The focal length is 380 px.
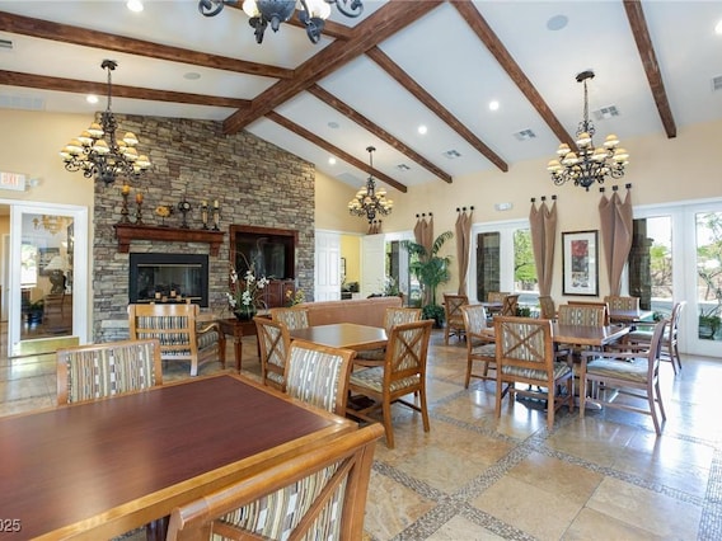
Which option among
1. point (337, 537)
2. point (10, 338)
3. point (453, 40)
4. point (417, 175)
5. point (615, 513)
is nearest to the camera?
point (337, 537)

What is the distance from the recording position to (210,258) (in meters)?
7.80

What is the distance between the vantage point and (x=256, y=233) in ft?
28.1

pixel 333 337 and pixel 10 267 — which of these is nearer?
pixel 333 337

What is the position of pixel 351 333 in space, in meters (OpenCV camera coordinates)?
(-0.09, 0.58, 3.56)

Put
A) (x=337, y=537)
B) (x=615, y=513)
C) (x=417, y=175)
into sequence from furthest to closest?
1. (x=417, y=175)
2. (x=615, y=513)
3. (x=337, y=537)

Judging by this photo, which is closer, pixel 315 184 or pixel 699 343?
pixel 699 343

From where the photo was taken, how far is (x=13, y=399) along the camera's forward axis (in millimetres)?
3938

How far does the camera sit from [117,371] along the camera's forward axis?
6.16 feet

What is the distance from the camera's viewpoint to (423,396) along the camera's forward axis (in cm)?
317

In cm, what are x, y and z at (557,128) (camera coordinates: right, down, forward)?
(311, -225, 615)

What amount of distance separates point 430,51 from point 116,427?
5.38 m

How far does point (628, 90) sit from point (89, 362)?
6.72 meters

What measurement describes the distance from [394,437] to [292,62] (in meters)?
5.28

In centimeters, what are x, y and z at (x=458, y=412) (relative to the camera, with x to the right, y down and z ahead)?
(90, 132, 361)

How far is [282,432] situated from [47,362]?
6.06 meters

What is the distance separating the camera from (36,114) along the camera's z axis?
20.0ft

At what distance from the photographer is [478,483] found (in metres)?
2.42

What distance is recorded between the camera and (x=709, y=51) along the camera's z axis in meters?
4.53

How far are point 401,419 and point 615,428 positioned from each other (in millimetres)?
1781

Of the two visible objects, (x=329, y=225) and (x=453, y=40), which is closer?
(x=453, y=40)

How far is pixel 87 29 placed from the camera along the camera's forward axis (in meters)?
4.24

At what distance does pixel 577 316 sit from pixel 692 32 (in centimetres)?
338
